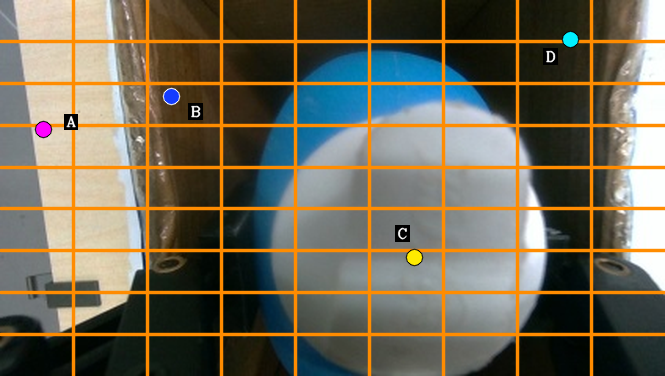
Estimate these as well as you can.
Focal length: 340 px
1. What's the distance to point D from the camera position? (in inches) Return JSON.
{"answer_in": 3}
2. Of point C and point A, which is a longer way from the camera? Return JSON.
{"answer": "point A"}
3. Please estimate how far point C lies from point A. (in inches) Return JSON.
{"answer_in": 13}
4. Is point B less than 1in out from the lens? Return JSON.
{"answer": false}
